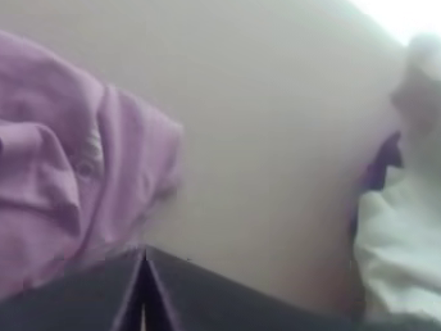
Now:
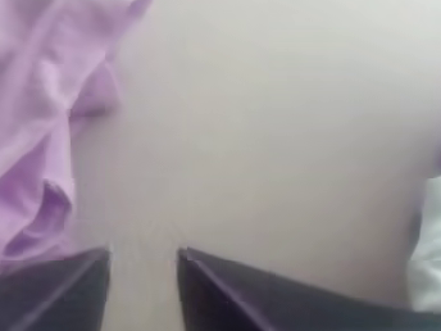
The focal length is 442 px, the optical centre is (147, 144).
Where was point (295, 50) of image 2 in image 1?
[259, 116]
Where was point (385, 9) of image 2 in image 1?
[316, 78]
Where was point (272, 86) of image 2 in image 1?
[247, 143]
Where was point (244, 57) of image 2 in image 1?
[227, 123]
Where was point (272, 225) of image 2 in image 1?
[260, 235]
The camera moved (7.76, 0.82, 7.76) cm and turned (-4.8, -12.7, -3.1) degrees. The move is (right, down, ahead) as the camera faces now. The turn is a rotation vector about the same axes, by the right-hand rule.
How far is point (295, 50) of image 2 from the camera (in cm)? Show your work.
In image 1: (259, 116)
Lens distortion: too large to triangulate
Depth by eye ≈ 21.7 cm
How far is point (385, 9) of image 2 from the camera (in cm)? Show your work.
In image 1: (316, 78)
Lens distortion: too large to triangulate
Depth by eye ≈ 23.2 cm
